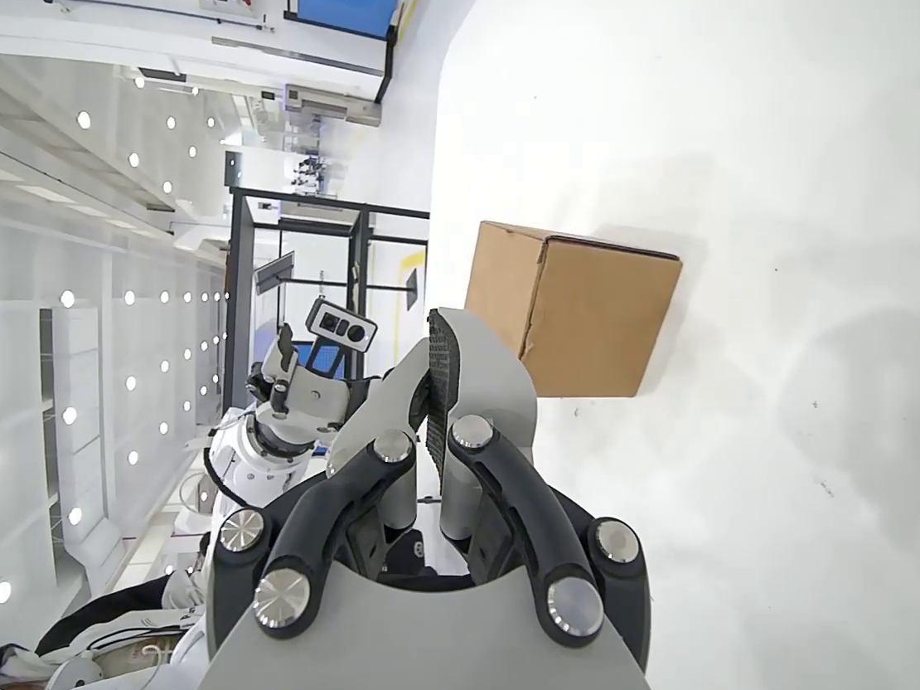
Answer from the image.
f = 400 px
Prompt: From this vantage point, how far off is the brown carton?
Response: It's about 197 millimeters away.

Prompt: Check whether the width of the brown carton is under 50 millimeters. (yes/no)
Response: No.

